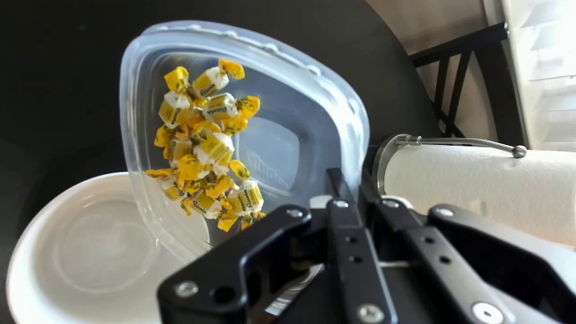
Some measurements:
Say whether the lunchbox seen at (270, 153) is located less than 500 mm from the camera that shot this.
=> Yes.
I want the one farther from the camera, point (317, 32) or the bowl seen at (103, 251).
=> point (317, 32)
is the camera less than 600 mm away from point (500, 189)
=> Yes.
What's the spatial distance between point (485, 307) and the bowl seen at (103, 251) in mm?
=> 383
For this image, determine the depth of point (448, 248). [mm]
=> 94
Do you think point (151, 83) or point (546, 253) is closer to the camera?
=> point (546, 253)
In this photo, does point (102, 307) lie less than 200 mm from the point the shot was taken from?
=> No.
